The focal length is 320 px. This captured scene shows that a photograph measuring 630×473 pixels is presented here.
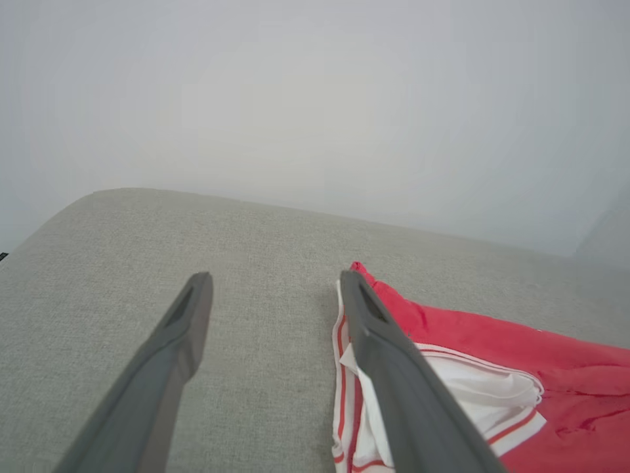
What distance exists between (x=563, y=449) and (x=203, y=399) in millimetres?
256

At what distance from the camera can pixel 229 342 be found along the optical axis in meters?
0.246

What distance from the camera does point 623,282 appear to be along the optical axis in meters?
0.417

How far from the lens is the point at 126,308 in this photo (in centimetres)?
25.2

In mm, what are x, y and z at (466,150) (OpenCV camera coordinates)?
(292, -166, 650)

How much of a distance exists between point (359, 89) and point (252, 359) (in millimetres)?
493

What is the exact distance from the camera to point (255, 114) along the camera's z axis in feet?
1.901

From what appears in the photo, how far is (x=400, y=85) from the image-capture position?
1.865ft

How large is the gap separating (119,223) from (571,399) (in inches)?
17.72

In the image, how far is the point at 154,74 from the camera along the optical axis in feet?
1.735

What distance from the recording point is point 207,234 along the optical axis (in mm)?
341

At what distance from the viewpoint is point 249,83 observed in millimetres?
547

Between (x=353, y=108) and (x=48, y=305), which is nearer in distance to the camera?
(x=48, y=305)

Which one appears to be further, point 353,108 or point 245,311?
point 353,108

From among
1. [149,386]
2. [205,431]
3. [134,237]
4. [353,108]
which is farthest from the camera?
[353,108]

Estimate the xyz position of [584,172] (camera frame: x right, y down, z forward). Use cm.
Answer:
(55.0, -13.1, 69.9)

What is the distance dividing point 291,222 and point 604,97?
0.640 metres

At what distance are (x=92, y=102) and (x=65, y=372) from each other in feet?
1.780

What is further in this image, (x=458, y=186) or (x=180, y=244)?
(x=458, y=186)

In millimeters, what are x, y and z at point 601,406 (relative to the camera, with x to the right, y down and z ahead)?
(229, 136, 274)

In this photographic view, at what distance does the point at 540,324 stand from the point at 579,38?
516 millimetres

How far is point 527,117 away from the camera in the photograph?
2.038 feet

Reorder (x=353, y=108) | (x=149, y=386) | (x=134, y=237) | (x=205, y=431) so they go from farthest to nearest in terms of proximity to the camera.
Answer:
(x=353, y=108)
(x=134, y=237)
(x=205, y=431)
(x=149, y=386)
